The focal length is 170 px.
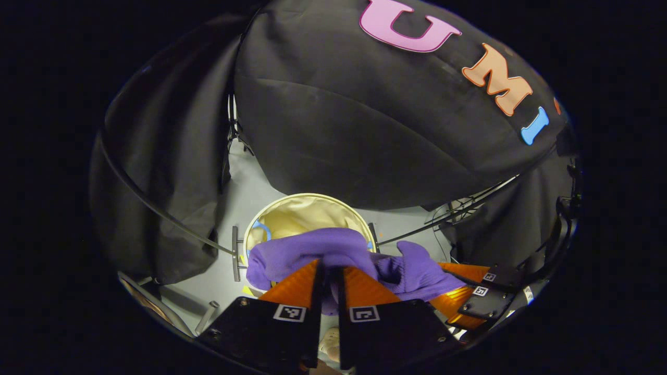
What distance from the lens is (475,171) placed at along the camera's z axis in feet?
1.781

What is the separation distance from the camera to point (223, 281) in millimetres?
636

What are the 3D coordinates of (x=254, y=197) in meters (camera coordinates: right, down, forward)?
(-0.458, 0.046, 0.880)

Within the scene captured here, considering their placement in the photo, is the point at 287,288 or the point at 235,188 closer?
the point at 287,288

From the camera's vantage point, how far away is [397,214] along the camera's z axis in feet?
3.473

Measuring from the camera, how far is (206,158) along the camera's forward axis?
0.470 m

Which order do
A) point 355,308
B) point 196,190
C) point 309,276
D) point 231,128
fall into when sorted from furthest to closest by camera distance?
point 231,128 > point 196,190 > point 309,276 > point 355,308

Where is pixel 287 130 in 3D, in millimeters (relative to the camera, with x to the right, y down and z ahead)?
(-155, -225, 511)

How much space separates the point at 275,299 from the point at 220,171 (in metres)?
0.729

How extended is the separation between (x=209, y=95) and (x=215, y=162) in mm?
317

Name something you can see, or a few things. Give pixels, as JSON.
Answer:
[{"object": "purple garment", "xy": [312, 252]}, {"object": "hamper", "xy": [307, 211]}]

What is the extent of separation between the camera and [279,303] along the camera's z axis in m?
0.070

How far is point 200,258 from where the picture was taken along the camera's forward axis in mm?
575

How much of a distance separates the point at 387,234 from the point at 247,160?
1.029 metres

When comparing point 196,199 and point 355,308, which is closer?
point 355,308

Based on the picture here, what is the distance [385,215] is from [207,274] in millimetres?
1184

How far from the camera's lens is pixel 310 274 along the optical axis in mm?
115

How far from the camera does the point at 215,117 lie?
41.7cm
